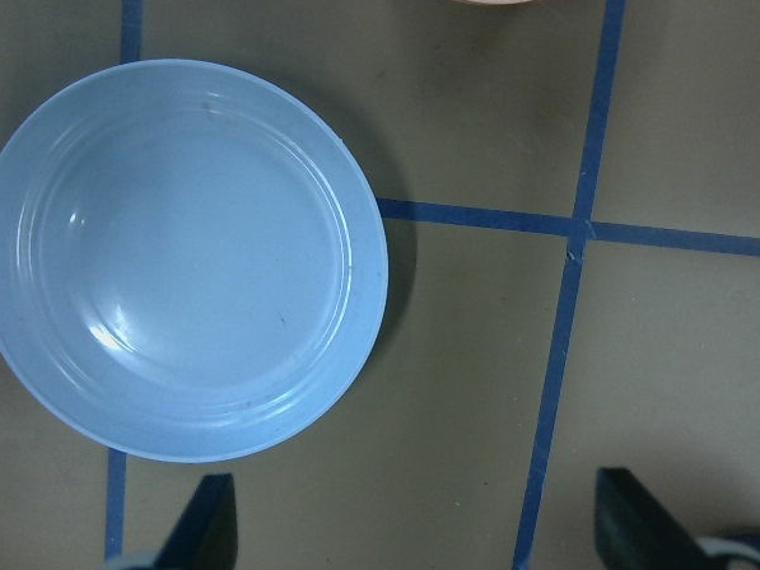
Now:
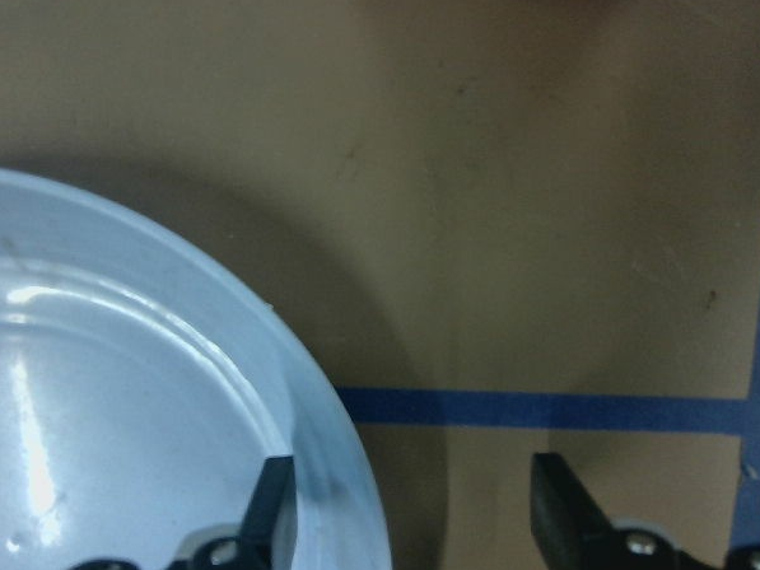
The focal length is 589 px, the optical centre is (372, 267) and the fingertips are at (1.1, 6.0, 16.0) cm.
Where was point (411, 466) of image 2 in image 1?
[399, 240]
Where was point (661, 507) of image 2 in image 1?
[525, 272]
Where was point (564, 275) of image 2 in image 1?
[482, 146]
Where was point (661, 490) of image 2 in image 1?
[525, 263]
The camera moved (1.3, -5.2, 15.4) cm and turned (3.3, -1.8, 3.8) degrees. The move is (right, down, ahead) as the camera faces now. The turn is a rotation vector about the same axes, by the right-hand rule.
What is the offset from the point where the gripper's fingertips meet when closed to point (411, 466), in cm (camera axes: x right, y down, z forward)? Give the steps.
In image 1: (399, 240)
Lens distortion: small
Without the rotation = (399, 240) rotated by (-3.3, 1.8, -3.8) degrees = (417, 272)
Shift in y = 272 - 466 = -194 px
Pixels from centre = 272 - 267 = 5 px
Depth = (focal length × move down - pixels from centre × move ahead) / shift = (589 × (-5.2) - 5 × 15.4) / (-194) = (-3062.8 - 77) / (-194) = -3139.8 / (-194) = 16.2 cm
Right of the camera = (x - centre x) × depth / focal length = (411 - 372) × 16.2 / 589 = 1.1 cm
Down from the camera = (y - centre y) × depth / focal length = (466 - 267) × 16.2 / 589 = 5.5 cm
From the fingertips = (right, down, depth) - fingertips = (1.1, 5.5, 16.2) - (1.1, 6.0, 16.0) = (0.0, -0.5, 0.2) cm
Between the fingers? yes
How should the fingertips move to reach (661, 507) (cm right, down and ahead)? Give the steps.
In image 1: (525, 272)
Lens distortion: small
Without the rotation = (525, 272) rotated by (-3.3, 1.8, -3.8) degrees = (546, 295)
Shift in y = 295 - 507 = -212 px
Pixels from centre = 295 - 267 = 28 px
Depth = (focal length × move down - pixels from centre × move ahead) / shift = (589 × (-5.2) - 28 × 15.4) / (-212) = (-3062.8 - 431.2) / (-212) = -3494 / (-212) = 16.5 cm
Right of the camera = (x - centre x) × depth / focal length = (661 - 372) × 16.5 / 589 = 8.1 cm
Down from the camera = (y - centre y) × depth / focal length = (507 - 267) × 16.5 / 589 = 6.7 cm
From the fingertips = (right, down, depth) - fingertips = (8.1, 6.7, 16.5) - (1.1, 6.0, 16.0) = (7.0, 0.7, 0.5) cm
Between the fingers? no
